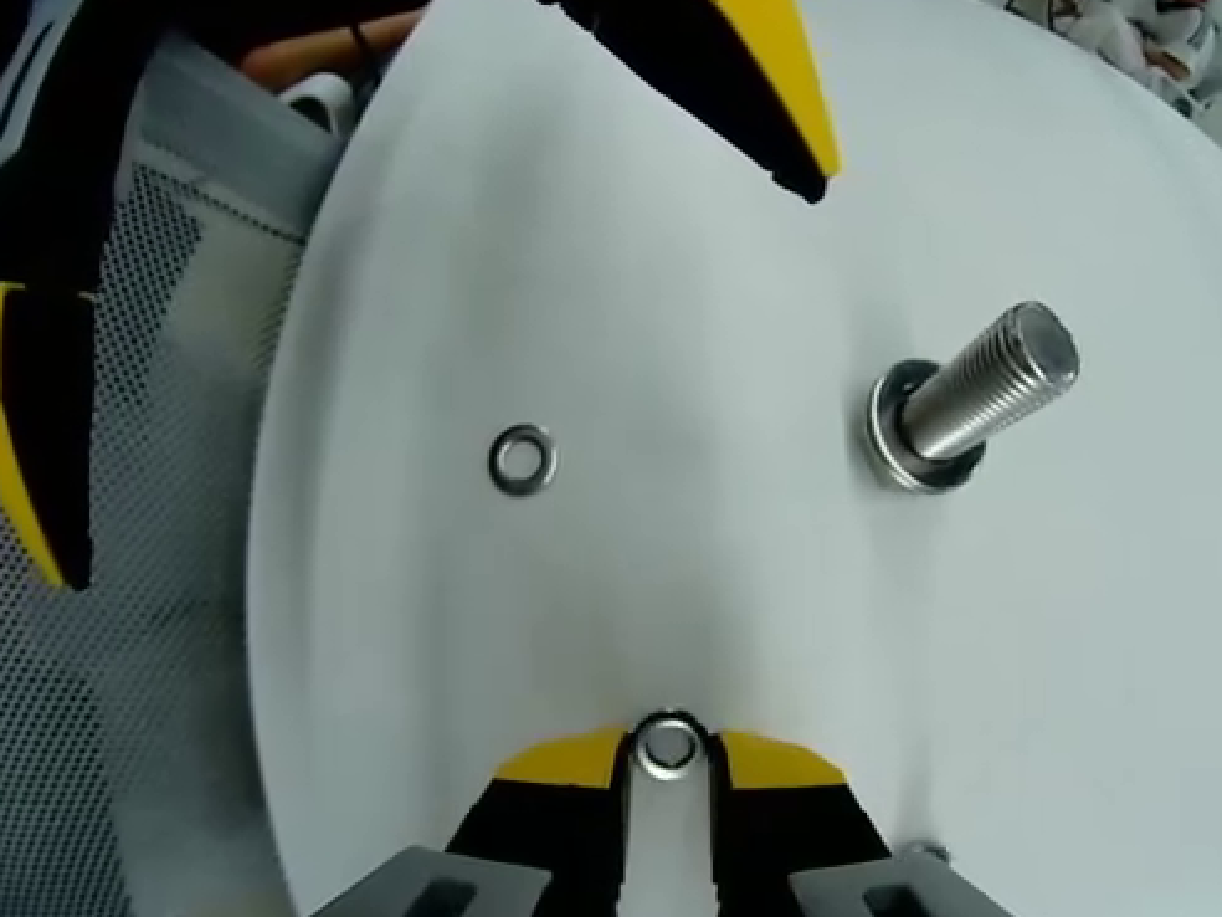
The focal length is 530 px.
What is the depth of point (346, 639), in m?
0.131
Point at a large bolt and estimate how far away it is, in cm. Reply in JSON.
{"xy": [935, 413], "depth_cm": 10.6}
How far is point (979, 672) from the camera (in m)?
0.125
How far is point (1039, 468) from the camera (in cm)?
13.5
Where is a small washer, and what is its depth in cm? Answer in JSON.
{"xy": [525, 433], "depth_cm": 14.0}
